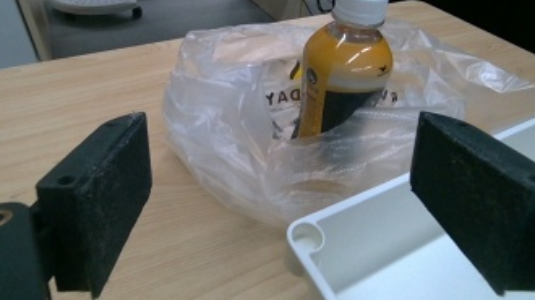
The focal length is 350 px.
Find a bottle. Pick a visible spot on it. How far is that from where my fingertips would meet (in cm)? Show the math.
Where the fingertips would meet: at (275, 135), depth ≈ 11.4 cm
Bottle: at (349, 55), depth ≈ 21.2 cm
Ahead = object depth − fingertip depth = 21.2 − 11.4 = 9.8 cm
Right of the fingertips ≈ 5.3 cm
Down from the fingertips ≈ -4.1 cm
Distance = √(ahead² + right² + down²) = √(9.8² + 5.3² + (-4.1)²) = 11.9 cm
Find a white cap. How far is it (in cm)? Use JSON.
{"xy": [360, 7], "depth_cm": 20.1}
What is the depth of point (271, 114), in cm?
35.4
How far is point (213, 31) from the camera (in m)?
0.34
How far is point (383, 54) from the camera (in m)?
0.22
